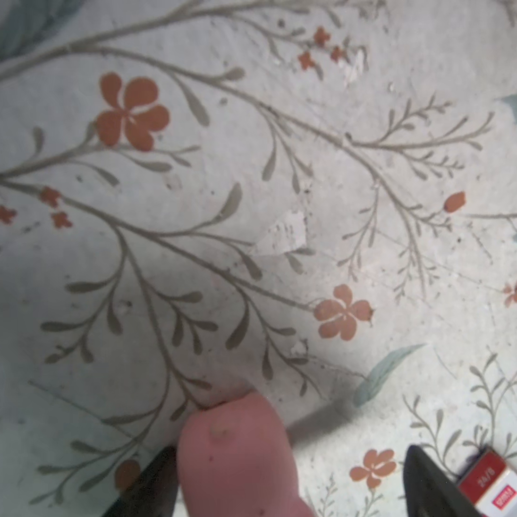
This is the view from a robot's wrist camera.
In the left-right direction, the pink pig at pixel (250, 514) is displaced from the claw by 0.009m to the left.
